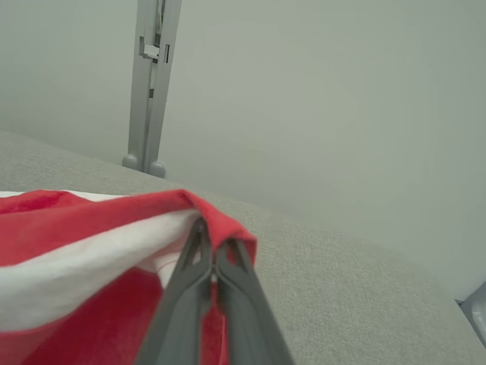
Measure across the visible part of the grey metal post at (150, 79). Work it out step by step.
Real span ≈ 8.1 cm
Edge pixels: (132, 77), (169, 81)
Span in the image = √((169 - 132)² + (81 - 77)²) = 37 px
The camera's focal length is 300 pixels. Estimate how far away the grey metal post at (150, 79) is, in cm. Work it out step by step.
Depth = focal length × real span / span in the image = 300 × 8.1 / 37 = 65.7 cm
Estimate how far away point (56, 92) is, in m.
0.682
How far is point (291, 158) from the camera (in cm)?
67.3
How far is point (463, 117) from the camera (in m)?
0.569
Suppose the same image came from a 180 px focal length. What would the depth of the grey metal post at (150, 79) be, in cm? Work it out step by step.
Depth = focal length × real span / span in the image = 180 × 8.1 / 37 = 39.4 cm
